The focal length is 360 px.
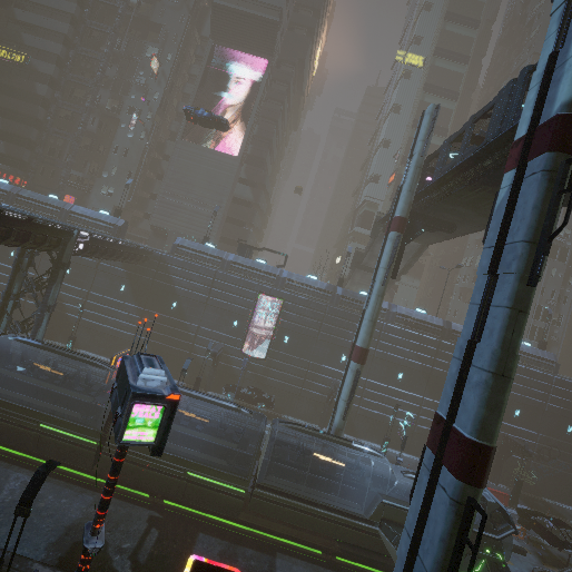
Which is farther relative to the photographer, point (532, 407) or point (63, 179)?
point (63, 179)

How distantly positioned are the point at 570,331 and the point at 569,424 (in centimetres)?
3777

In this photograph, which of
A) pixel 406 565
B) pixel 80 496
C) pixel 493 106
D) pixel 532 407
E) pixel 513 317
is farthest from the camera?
pixel 532 407

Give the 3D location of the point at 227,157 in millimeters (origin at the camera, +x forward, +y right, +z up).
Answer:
(47853, -8010, 17711)

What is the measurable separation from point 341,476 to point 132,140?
49.2 m

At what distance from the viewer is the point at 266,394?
3566 cm

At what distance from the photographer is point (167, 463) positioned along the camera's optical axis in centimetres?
1938

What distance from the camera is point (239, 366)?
3685 cm

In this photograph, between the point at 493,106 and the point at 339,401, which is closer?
the point at 493,106

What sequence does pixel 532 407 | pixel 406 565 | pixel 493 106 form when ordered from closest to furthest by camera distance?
pixel 406 565 < pixel 493 106 < pixel 532 407

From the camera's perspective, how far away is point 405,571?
34.3 ft

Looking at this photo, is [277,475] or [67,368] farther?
[67,368]

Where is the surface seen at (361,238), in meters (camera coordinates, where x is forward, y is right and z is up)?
(56.36, 11.94, 7.65)

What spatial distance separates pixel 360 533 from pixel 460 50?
6461 cm

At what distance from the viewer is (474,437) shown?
946 cm

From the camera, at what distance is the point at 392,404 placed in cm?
3685

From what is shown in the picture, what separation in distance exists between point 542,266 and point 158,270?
1349 inches

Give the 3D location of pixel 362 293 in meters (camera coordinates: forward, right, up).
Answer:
(38.84, 8.28, -0.69)

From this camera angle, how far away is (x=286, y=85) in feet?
168

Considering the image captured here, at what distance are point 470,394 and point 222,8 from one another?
54.6 metres

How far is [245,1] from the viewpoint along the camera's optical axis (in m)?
44.9

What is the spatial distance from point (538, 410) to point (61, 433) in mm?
41771

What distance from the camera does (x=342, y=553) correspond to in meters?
20.3
